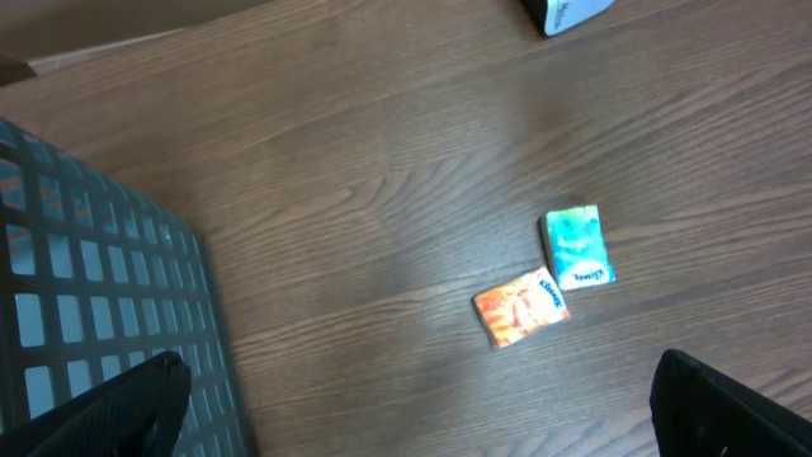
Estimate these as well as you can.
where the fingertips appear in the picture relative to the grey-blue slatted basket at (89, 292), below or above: below
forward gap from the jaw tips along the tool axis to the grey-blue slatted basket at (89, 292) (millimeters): 126
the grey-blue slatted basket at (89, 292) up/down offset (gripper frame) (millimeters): 66 down
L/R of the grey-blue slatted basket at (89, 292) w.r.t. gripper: left
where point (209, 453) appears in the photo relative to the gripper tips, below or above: below
